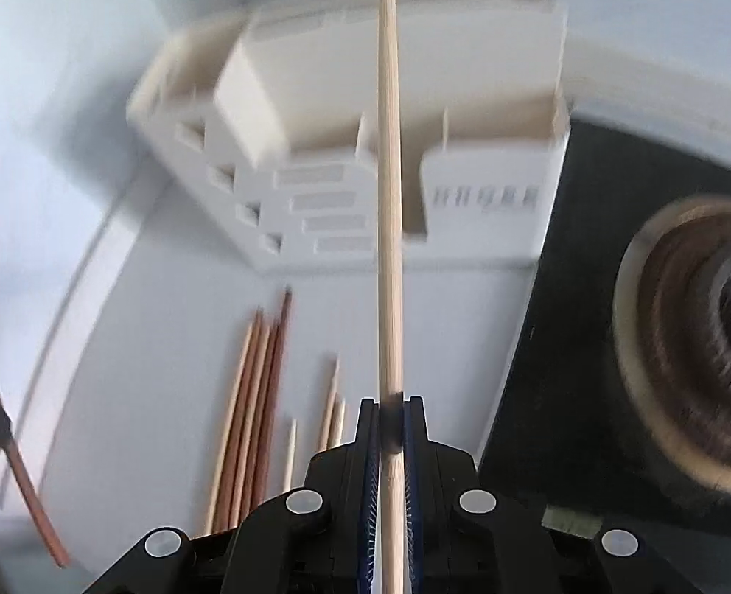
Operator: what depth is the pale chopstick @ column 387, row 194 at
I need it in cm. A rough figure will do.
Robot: 11 centimeters
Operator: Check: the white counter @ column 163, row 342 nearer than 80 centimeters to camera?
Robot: yes
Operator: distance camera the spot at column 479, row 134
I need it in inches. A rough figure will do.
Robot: 9 inches
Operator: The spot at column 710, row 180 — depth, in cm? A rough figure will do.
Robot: 27 centimeters
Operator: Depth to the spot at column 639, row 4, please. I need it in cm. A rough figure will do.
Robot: 25 centimeters
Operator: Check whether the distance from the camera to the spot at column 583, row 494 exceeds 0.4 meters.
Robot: no
